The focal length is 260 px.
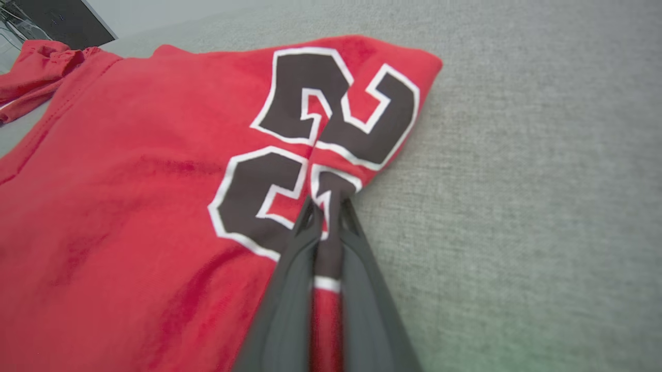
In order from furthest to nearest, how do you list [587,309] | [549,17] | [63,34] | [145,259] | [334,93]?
[63,34], [549,17], [334,93], [145,259], [587,309]

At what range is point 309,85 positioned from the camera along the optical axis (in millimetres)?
108

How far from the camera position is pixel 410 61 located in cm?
9.7

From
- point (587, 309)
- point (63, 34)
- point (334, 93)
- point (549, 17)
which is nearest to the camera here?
point (587, 309)

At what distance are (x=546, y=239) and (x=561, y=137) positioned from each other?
0.043 metres

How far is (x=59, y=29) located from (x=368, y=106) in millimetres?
2357

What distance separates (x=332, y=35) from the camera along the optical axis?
6.95 inches

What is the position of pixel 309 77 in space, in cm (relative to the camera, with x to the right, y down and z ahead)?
(-0.8, -4.6, 10.8)

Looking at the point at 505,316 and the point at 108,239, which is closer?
the point at 505,316

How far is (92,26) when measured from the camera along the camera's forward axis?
154.4 centimetres

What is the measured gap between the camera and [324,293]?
70 millimetres

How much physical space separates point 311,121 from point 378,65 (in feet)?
0.113

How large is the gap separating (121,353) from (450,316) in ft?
0.321

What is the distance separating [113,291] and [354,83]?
11.0 cm

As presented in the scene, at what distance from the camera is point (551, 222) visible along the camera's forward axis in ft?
0.251

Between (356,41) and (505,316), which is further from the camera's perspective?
(356,41)

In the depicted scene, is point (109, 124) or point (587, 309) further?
point (109, 124)

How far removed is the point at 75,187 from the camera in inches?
3.68

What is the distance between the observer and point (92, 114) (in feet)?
0.383

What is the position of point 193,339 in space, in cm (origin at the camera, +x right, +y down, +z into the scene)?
(-4.0, 4.6, 7.3)

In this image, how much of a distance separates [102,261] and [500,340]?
0.128m

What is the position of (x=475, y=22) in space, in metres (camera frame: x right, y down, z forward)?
(0.087, -0.096, 0.146)

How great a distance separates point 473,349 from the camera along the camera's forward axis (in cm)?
6.6
